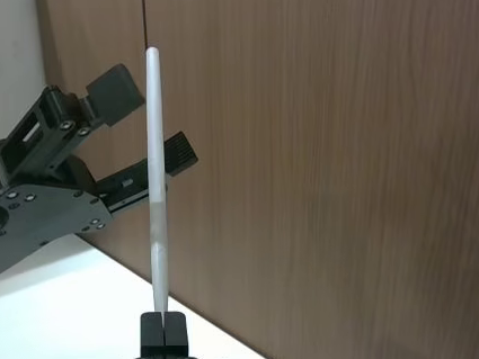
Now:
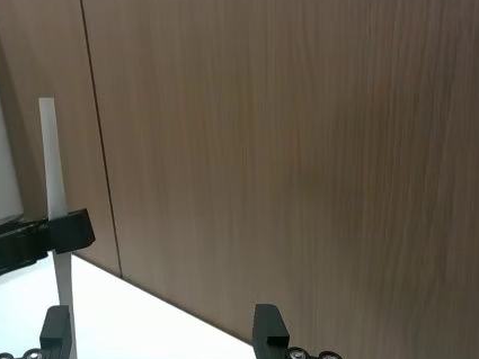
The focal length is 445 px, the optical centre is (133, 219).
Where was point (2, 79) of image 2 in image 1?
[52, 73]
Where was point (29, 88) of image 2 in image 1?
[79, 80]
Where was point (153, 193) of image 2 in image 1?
[205, 205]
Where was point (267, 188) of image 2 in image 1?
[340, 214]
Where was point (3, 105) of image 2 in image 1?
hidden
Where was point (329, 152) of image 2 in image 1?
[423, 182]
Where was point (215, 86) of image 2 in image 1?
[289, 96]
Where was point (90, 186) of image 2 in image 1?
hidden
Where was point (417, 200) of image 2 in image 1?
out of view
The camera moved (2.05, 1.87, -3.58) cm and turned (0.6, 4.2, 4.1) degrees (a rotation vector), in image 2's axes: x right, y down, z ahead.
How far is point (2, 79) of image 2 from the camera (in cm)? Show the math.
Same point in image 1: (52, 73)
Lens distortion: small
With the camera's turn undone = (52, 73) rotated by (-0.6, -4.2, -4.1) degrees = (8, 83)
Shift in x = 8 - 2 = 6 px, too small to triangulate
Depth by eye ≈ 86.9 cm
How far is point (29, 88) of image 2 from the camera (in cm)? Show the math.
Same point in image 1: (79, 80)
Lens distortion: small
With the camera's turn undone = (79, 80) rotated by (-0.6, -4.2, -4.1) degrees = (36, 89)
Shift in x = 36 - 29 = 7 px, too small to triangulate
Depth by eye ≈ 78.8 cm
